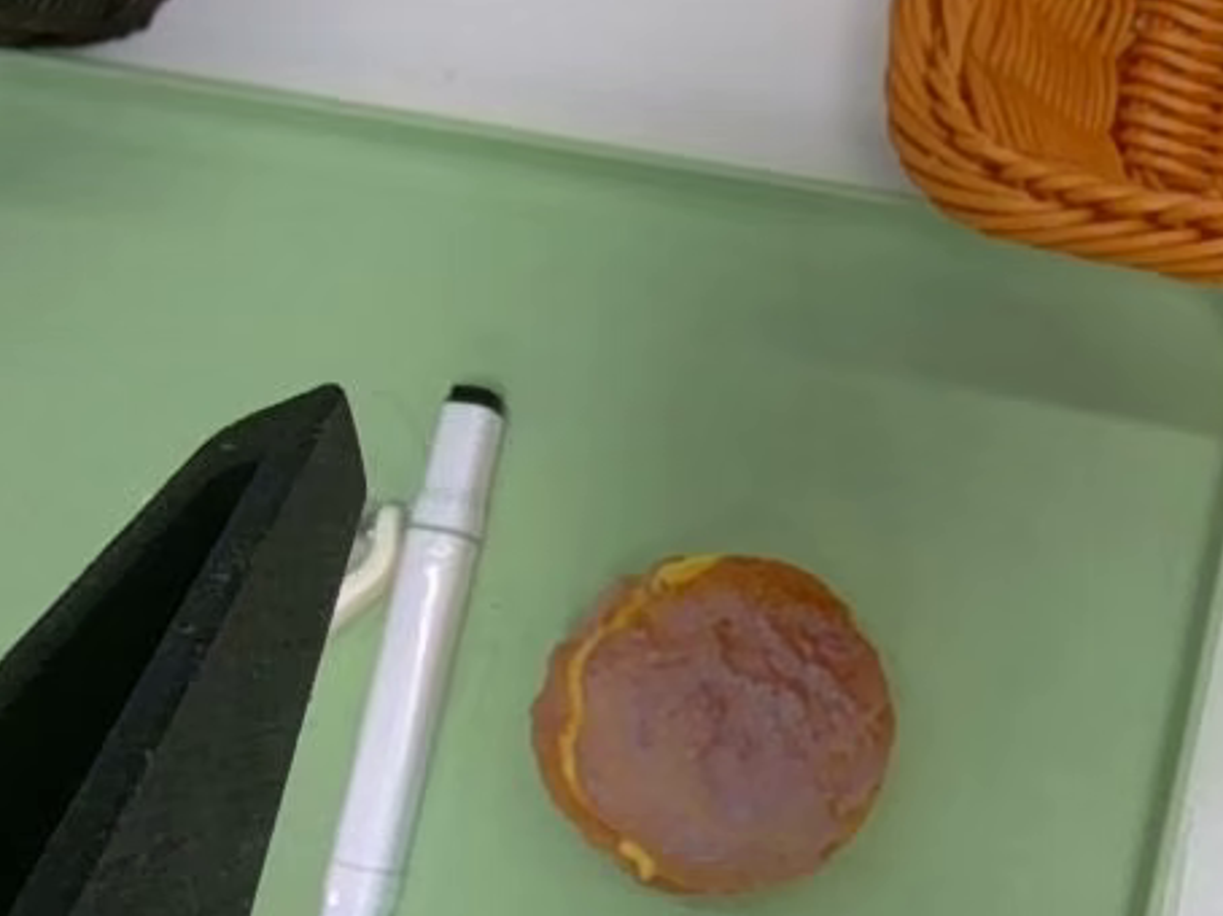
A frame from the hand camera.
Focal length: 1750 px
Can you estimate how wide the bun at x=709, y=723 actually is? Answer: about 7.2 centimetres
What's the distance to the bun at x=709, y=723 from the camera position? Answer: about 35.4 centimetres
